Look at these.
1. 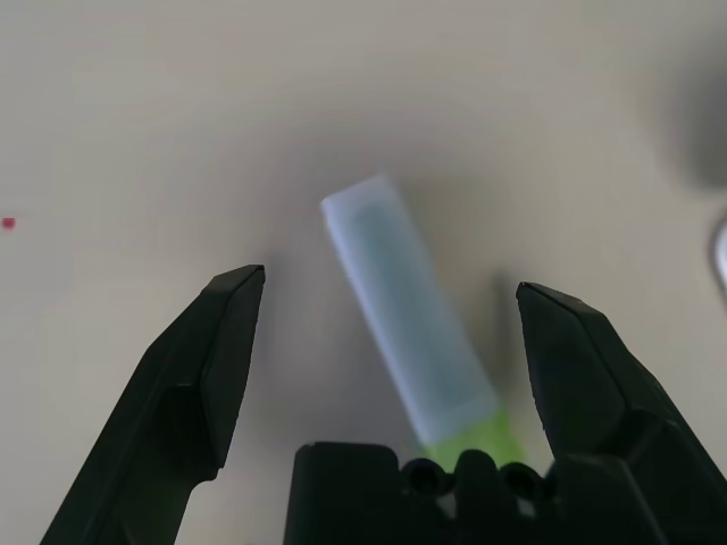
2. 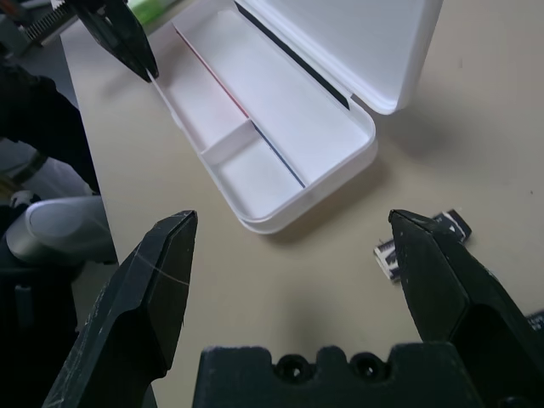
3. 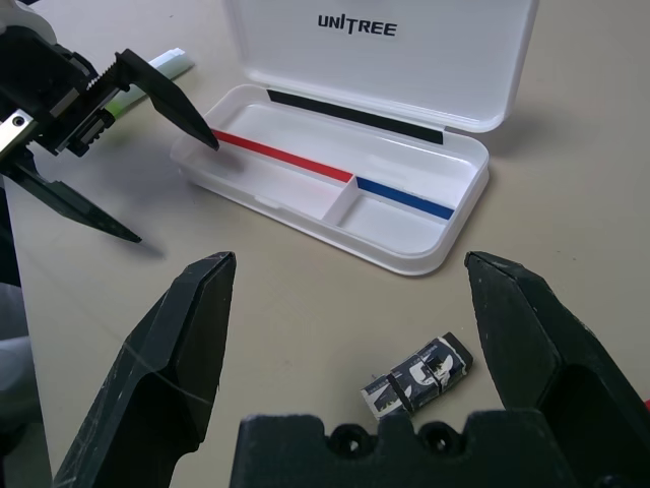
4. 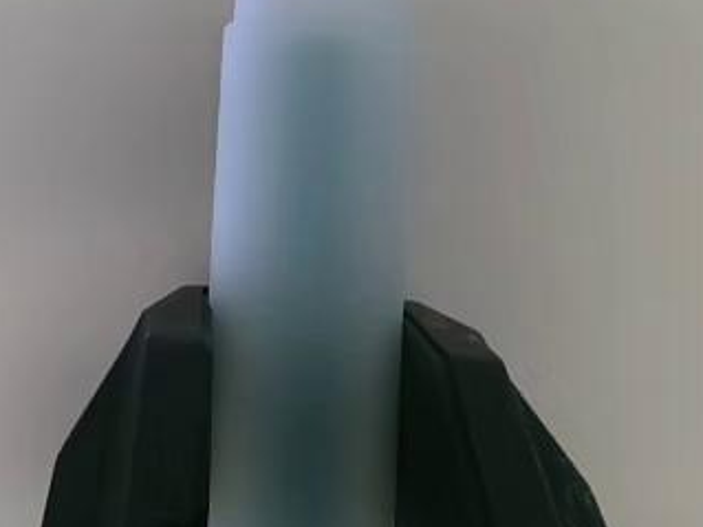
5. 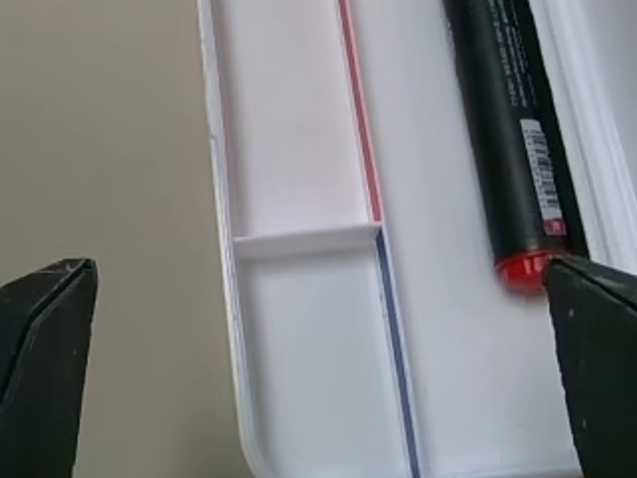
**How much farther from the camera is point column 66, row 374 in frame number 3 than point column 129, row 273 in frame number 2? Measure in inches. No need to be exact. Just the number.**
5

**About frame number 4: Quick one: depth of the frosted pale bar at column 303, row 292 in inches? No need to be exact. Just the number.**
4

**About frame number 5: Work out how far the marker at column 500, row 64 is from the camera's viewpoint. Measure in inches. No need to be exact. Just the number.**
8

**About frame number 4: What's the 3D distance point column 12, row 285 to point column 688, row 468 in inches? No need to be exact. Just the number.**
4

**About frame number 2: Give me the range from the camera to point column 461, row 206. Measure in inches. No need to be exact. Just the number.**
6

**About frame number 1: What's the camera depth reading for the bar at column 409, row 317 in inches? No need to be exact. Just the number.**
5

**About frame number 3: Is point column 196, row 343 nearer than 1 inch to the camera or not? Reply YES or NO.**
NO.

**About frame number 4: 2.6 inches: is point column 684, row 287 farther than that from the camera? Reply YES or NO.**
YES.

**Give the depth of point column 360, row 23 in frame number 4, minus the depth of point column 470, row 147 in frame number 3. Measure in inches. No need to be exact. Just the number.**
-4

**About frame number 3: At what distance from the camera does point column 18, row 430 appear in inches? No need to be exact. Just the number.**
15

